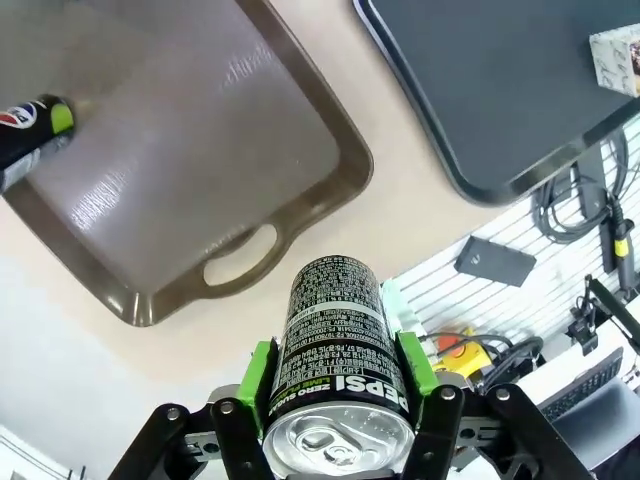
As far as I can tell, the point at 249,405 is 104 millimetres from the camera.
As for the point at 397,185 and the point at 597,191, the farther away is the point at 597,191.
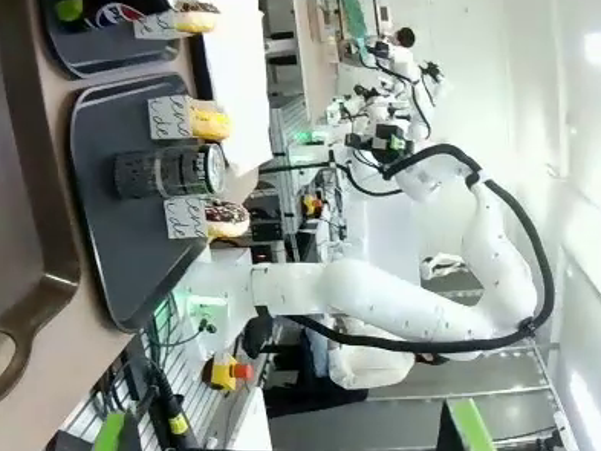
As far as I can tell, the point at 260,396 is 1624 millimetres from the camera.
As for the point at 323,438 and the point at 29,245, the farther away is the point at 323,438.
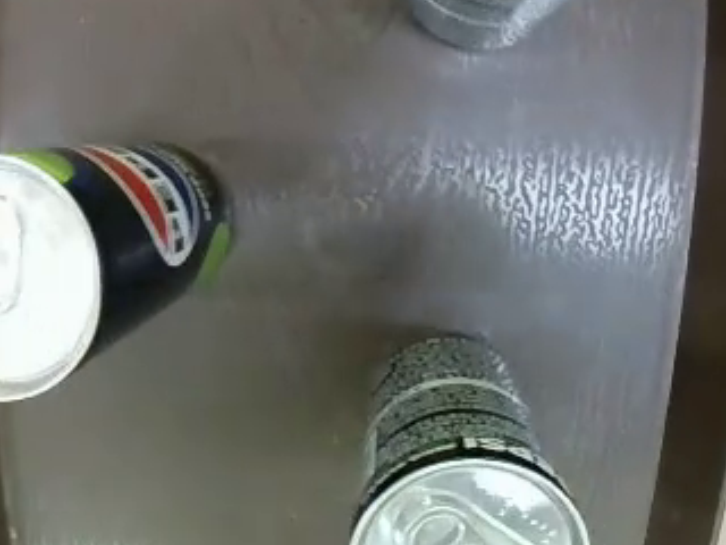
As far as I can tell, the point at 123,271 is 174 millimetres from the camera.
